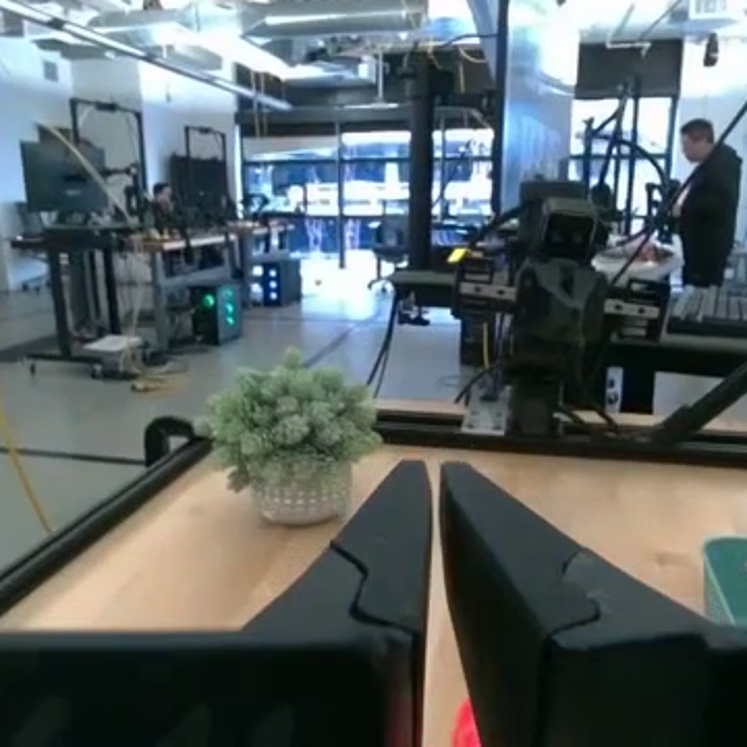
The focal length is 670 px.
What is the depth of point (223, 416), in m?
0.564
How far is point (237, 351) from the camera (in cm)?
488.3
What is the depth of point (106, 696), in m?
0.036
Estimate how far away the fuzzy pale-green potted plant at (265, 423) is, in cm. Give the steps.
True size ≈ 13.0 cm
Edges: (217, 395), (350, 473)
Size in the image = sqrt((350 - 217)^2 + (473 - 395)^2) = 154 px
Distance from the camera = focal length * true size / size in the image = 670 * 13.0 / 154 = 56.6 cm
